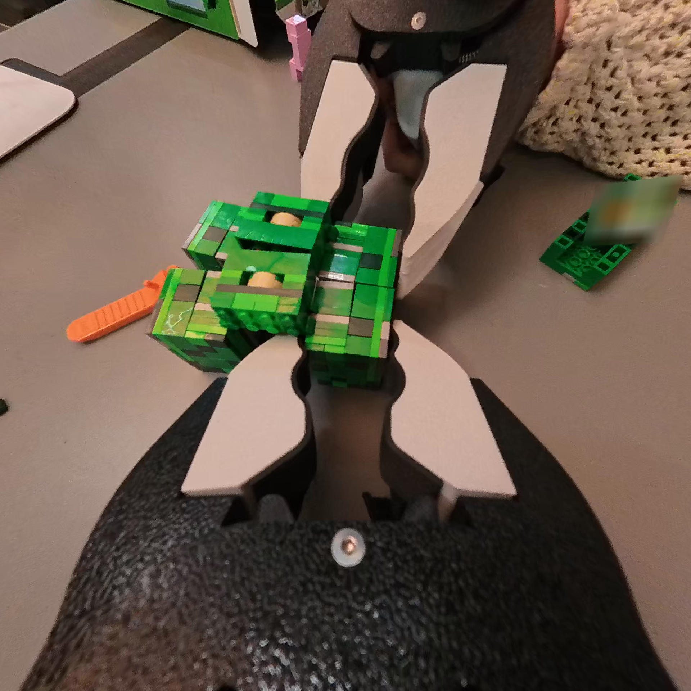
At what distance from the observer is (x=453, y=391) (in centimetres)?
8.8

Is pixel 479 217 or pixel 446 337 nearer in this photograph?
pixel 446 337

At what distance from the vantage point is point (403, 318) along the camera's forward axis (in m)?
0.170

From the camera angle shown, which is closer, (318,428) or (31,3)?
(318,428)

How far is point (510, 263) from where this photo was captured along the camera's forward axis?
0.182 metres

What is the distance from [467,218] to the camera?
19.8cm

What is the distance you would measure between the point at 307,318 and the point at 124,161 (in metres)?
0.247

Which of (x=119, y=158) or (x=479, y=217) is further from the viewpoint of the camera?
(x=119, y=158)

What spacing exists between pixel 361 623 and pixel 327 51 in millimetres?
191

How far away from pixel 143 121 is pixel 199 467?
32.7 centimetres

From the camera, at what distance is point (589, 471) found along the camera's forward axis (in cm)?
13.4

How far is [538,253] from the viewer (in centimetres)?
18.4

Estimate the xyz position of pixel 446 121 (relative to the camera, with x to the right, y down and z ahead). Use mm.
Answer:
(40, -90, 116)

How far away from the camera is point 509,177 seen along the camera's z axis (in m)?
0.212

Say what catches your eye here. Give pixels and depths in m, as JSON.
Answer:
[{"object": "orange brick separator", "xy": [112, 314], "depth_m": 0.170}, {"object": "knitted blanket", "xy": [617, 93], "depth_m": 0.169}, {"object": "green box", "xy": [209, 14], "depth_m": 0.293}, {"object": "green plate assembly", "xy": [584, 258], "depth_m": 0.172}, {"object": "grey table", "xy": [149, 149], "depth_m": 0.240}]

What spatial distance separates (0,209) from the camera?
0.217 metres

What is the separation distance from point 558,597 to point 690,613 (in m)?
0.140

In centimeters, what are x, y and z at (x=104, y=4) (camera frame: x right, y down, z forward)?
(-29.2, -41.3, 35.1)
